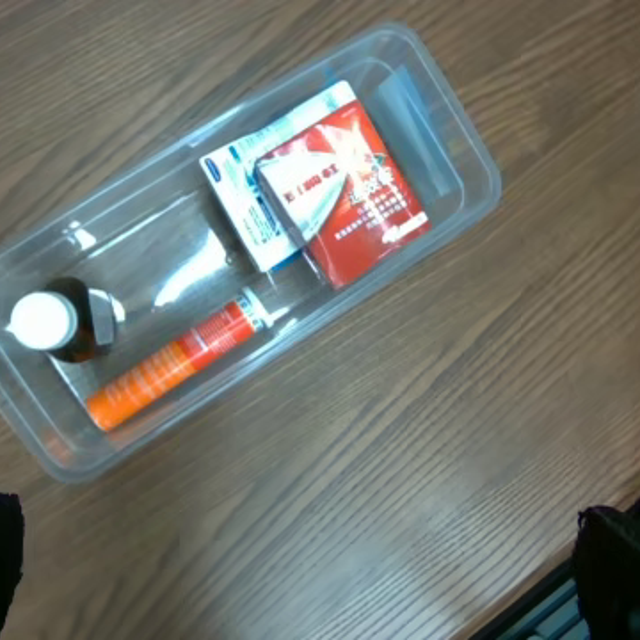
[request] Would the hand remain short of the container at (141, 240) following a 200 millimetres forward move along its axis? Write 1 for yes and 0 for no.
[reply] 1
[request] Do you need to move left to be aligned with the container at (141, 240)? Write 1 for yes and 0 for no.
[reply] 1
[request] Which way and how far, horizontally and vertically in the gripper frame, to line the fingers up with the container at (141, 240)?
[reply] left: 112 millimetres; down: 58 millimetres
